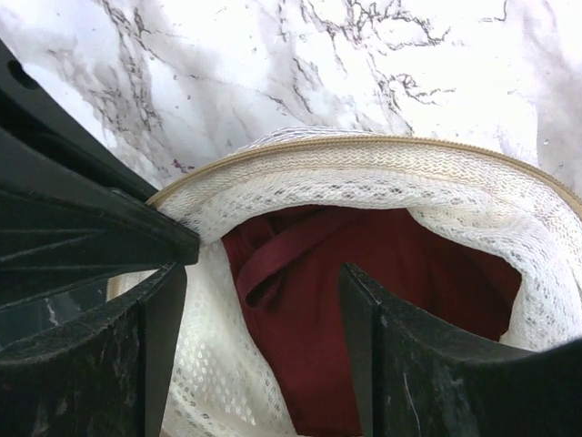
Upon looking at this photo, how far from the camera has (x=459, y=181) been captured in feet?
0.349

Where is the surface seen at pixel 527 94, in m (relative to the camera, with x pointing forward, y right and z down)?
(0.179, 0.106, -0.056)

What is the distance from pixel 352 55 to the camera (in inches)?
7.78

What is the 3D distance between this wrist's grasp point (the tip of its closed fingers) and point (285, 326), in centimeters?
3.8

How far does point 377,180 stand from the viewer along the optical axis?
10.8cm

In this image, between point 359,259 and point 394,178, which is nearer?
point 394,178

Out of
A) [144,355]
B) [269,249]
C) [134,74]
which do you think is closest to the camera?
[144,355]

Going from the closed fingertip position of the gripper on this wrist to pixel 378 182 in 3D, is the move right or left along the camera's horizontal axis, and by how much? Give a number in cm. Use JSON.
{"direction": "right", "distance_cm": 3.6}

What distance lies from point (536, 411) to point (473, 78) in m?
0.176

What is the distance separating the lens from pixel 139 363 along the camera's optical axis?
95 millimetres

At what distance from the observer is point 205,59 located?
21.9 centimetres

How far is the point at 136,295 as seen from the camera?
0.105 metres

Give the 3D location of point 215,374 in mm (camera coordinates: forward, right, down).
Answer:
(161, -31, 65)

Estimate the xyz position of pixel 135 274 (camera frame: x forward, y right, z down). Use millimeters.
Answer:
(149, -60, 21)

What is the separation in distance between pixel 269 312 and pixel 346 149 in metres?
0.089

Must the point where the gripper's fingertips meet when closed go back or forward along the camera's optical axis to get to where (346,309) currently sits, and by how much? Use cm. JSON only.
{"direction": "back", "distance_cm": 1.9}

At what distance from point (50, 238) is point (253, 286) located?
0.240 feet

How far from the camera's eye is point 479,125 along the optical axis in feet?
0.610

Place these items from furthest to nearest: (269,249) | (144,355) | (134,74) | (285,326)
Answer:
(134,74) → (285,326) → (269,249) → (144,355)

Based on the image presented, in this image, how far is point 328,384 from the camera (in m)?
0.175

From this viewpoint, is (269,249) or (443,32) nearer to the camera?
(269,249)

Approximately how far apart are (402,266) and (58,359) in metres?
0.140

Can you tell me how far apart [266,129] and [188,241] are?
9.3 cm

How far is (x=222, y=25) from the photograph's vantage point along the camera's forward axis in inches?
8.43

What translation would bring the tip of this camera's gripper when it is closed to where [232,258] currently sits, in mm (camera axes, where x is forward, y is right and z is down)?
(11, -12, -3)

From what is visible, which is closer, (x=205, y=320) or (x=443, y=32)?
(x=205, y=320)

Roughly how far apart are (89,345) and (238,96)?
0.171 meters
